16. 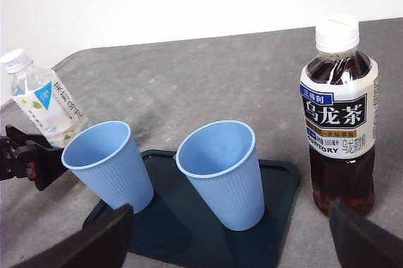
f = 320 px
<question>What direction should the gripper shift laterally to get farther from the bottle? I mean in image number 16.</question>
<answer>left</answer>
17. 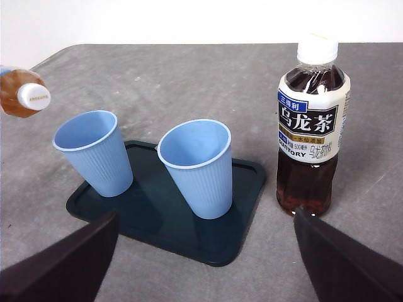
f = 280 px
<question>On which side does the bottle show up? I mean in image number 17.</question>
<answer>right</answer>
